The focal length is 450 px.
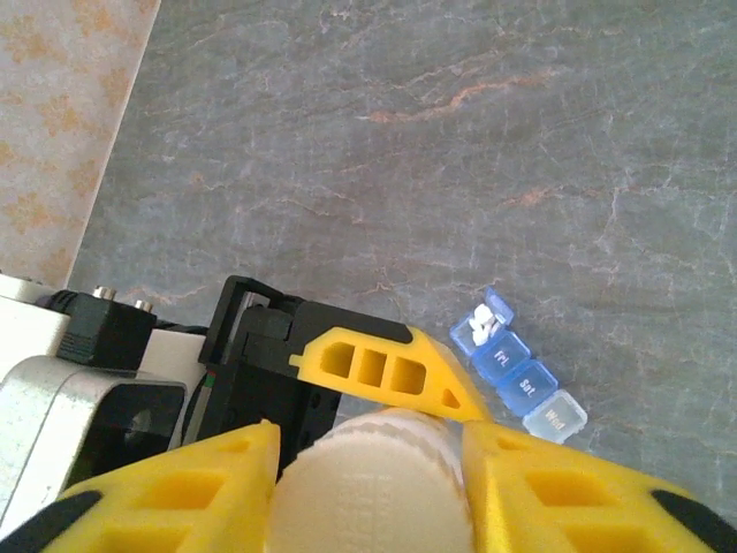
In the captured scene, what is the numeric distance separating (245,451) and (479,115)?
1.232 feet

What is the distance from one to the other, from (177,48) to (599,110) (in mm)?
503

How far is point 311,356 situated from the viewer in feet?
0.477

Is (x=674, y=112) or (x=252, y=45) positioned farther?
(x=252, y=45)

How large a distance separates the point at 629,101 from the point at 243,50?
410mm

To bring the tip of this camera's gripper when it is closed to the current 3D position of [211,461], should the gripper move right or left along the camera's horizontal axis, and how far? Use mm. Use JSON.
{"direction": "left", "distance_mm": 26}

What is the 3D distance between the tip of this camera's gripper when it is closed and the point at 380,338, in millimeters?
53

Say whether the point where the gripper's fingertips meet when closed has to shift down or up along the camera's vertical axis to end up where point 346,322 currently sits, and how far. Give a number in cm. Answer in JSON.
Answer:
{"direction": "up", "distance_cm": 1.9}

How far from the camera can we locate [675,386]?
31.4 centimetres

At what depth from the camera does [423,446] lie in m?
0.089

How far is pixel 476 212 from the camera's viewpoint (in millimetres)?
386

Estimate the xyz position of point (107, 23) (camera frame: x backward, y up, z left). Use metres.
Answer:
(-0.621, 0.347, 0.370)

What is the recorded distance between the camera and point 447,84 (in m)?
0.408

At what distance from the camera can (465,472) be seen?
0.299 ft

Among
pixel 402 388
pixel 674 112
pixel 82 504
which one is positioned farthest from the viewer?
pixel 674 112

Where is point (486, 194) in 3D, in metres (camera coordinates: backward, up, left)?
(-0.384, 0.067, -0.097)

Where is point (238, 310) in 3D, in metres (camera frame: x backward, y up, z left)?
(-0.168, -0.014, 0.050)

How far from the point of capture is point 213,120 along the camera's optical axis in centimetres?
52.9

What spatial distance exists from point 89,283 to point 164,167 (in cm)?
19.5

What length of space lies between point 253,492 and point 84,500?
0.023 m

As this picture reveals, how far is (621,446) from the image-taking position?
0.325 meters

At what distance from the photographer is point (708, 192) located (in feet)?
1.037

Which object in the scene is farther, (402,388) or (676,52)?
(676,52)

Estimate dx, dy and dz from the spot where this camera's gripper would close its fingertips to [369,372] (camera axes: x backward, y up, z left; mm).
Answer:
(-51, 3, 2)

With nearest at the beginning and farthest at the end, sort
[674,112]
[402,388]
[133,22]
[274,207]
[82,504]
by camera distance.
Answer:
[82,504] → [402,388] → [674,112] → [274,207] → [133,22]

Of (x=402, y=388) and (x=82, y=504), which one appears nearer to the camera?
(x=82, y=504)

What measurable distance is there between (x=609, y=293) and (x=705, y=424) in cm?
10.6
